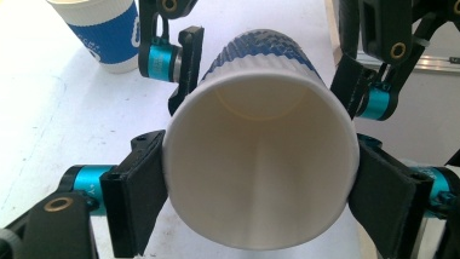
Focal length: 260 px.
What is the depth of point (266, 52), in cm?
8.6
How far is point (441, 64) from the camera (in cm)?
114.7
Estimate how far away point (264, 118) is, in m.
0.162
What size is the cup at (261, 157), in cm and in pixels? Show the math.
True size: about 6.8 cm
Edges: (203, 235), (320, 80)
Size in the image = sqrt((320 - 203)^2 + (235 - 80)^2) = 194 px
